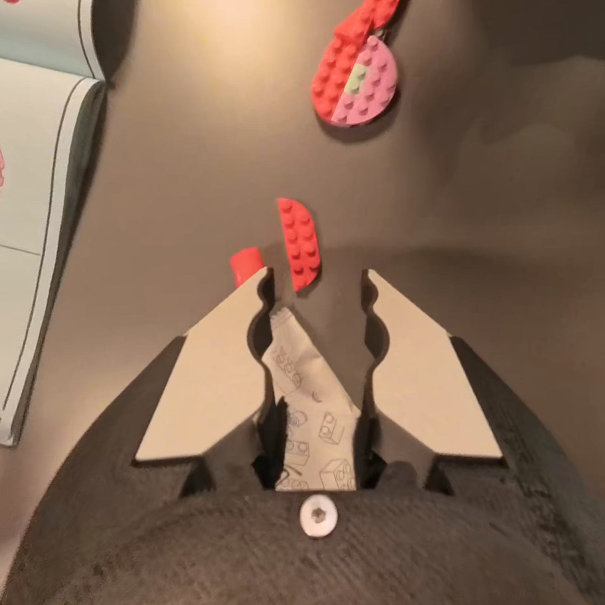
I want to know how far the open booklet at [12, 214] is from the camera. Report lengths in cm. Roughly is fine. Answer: about 17 centimetres
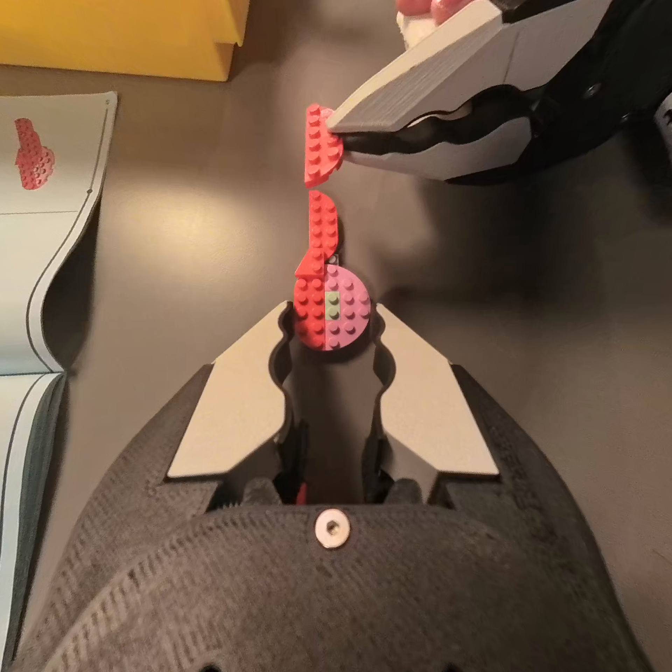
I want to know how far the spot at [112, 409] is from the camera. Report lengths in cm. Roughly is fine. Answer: about 14 centimetres
